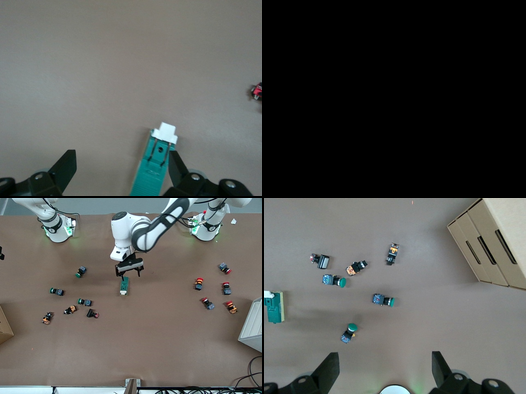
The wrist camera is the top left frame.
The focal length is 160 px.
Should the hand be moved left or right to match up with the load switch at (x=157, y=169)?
right
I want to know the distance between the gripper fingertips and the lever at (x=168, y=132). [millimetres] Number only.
107
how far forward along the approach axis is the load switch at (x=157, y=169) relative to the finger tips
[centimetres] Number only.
8.5
